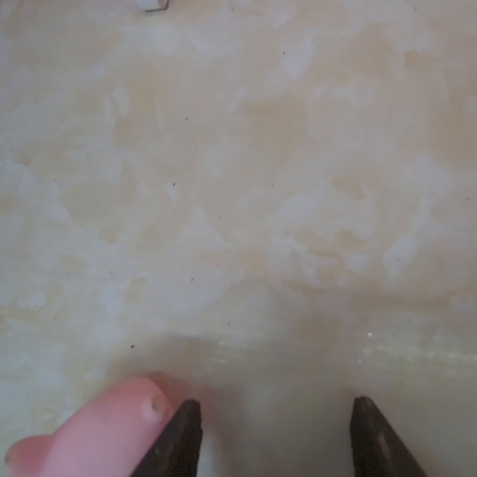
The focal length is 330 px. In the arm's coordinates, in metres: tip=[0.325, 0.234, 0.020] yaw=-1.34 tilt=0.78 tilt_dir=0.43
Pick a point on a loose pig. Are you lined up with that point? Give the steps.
Loose pig: at (95, 447)
Spot straight below the gripper: (276, 408)
Gap right in the image ≈ -0.046 m
Gap up in the image ≈ -0.006 m
Image right, in the arm's axes = (cos(yaw), sin(yaw)) = (cos(-1.34), sin(-1.34)) = (0.229, -0.973)
Image up, in the arm's axes = (-sin(yaw), cos(yaw)) = (0.973, 0.229)
Move = gap right * image right + gap up * image up = -0.046 * (0.229, -0.973) + (-0.006) * (0.973, 0.229) = (-0.016, 0.043) m
Target = tip + move = (0.325, 0.234) + (-0.016, 0.043) = (0.309, 0.277) m
Distance to move = sqrt((-0.016)^2 + 0.043^2) = 0.046 m
Lined up (within 0.02 m)? 0.046 >= 0.02, so no
